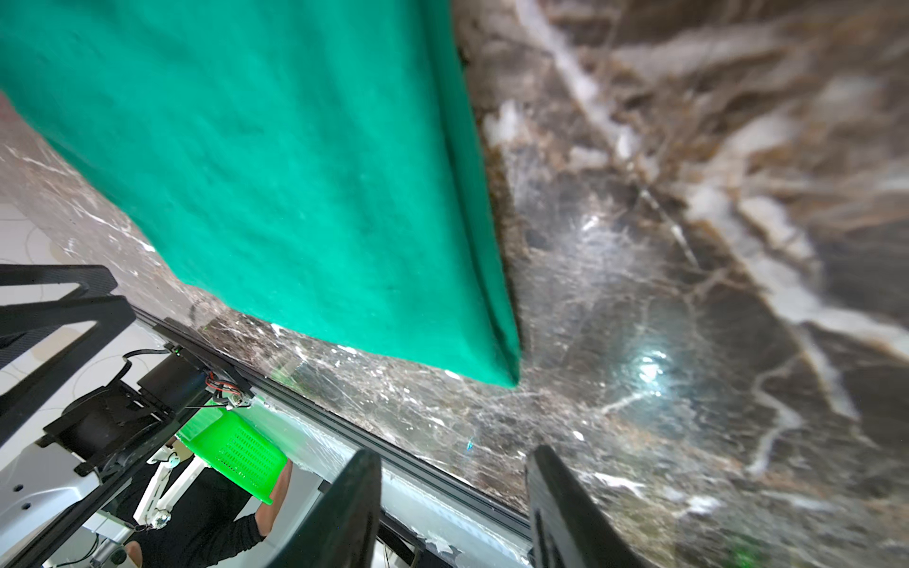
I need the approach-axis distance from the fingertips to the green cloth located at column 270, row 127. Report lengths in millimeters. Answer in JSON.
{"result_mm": 25}
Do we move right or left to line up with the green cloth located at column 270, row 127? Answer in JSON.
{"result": "left"}
